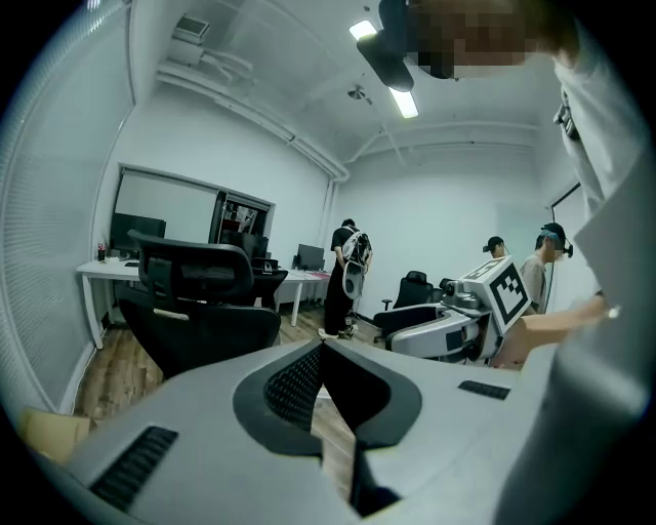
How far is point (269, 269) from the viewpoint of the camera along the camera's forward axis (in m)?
1.462

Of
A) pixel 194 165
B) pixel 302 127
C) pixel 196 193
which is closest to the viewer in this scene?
pixel 194 165

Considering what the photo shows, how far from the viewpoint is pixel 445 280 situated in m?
1.967

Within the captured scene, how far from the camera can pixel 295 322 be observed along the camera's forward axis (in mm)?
2252

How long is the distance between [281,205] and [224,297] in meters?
2.387

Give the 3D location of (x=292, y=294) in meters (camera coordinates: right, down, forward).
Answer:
(-0.630, 0.584, 2.894)

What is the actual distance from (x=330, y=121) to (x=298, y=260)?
2.591 m

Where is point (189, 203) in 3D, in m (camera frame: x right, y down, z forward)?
(-1.752, -0.783, 1.531)

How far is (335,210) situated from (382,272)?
1731 millimetres

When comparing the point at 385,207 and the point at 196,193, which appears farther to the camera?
the point at 385,207

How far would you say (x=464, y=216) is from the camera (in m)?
1.853

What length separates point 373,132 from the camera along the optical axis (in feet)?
7.585

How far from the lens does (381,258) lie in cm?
271.1

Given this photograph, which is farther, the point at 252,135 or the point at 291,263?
the point at 291,263

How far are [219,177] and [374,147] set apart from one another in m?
2.827

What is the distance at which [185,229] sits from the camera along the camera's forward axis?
1566mm

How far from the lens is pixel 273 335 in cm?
41.7

